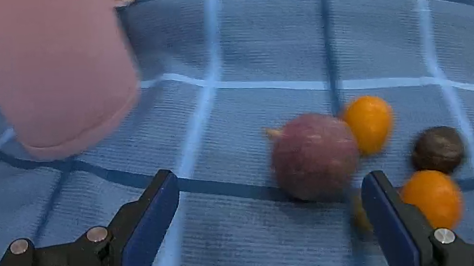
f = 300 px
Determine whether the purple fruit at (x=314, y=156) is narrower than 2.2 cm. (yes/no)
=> No
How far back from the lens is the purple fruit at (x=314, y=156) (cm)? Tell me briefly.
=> I'd estimate 14.1 cm.
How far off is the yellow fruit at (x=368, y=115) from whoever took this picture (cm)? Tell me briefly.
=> About 18.0 cm from the camera.
